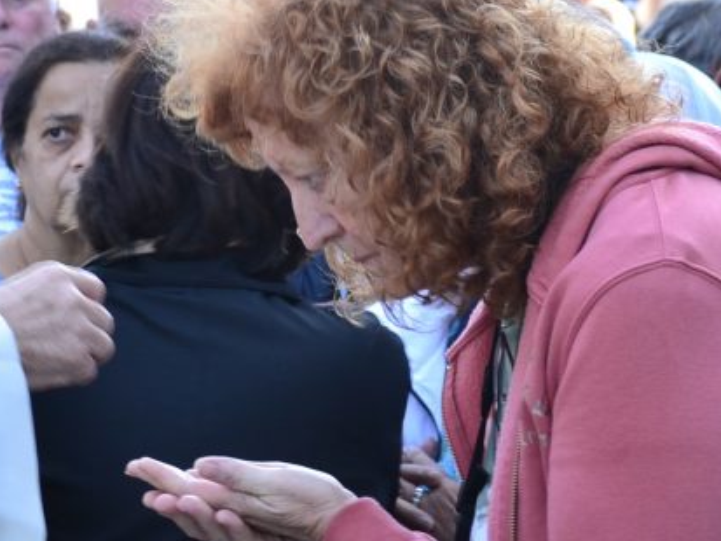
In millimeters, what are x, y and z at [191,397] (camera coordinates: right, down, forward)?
(-257, 192, 3374)

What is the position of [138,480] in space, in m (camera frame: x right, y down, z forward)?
(-0.34, 0.32, 3.38)

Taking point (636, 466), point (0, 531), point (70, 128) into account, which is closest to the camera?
point (636, 466)

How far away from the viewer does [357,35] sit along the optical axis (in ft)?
8.47

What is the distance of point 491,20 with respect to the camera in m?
2.60

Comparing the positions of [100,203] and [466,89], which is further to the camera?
[100,203]

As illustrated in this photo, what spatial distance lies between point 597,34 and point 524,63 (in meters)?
0.16

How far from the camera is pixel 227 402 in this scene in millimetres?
3377

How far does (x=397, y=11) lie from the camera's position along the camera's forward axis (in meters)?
2.59

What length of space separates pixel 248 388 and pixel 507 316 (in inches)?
31.2

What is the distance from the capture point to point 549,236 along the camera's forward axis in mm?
2544

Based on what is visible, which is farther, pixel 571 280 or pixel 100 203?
pixel 100 203

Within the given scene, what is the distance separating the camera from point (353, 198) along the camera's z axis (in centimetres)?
263

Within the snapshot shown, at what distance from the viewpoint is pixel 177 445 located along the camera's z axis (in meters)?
3.36

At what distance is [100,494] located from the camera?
3387 millimetres

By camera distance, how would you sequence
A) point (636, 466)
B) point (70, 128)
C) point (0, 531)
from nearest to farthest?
point (636, 466), point (0, 531), point (70, 128)

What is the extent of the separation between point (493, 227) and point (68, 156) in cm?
265

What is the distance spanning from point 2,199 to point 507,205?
3408 millimetres

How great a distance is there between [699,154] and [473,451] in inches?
21.4

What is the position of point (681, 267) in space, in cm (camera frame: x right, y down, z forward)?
(34, 0, 235)

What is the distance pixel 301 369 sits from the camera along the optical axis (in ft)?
11.2

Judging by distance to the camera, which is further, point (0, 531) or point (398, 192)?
point (0, 531)

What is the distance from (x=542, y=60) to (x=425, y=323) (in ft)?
3.92
